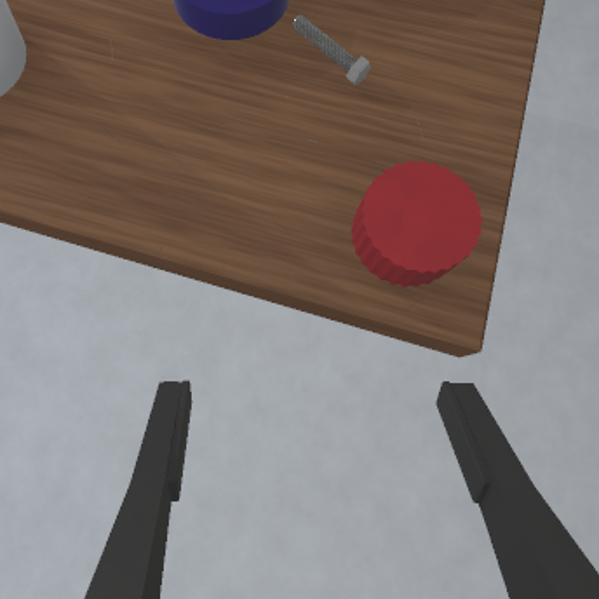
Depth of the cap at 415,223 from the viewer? 22.3 centimetres
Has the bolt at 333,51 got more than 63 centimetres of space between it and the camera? No
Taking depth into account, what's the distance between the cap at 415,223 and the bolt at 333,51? 10.8 centimetres
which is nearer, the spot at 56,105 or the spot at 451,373 The spot at 56,105
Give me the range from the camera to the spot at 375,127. 26.1 centimetres
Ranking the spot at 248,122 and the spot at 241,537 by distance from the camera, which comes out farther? The spot at 241,537
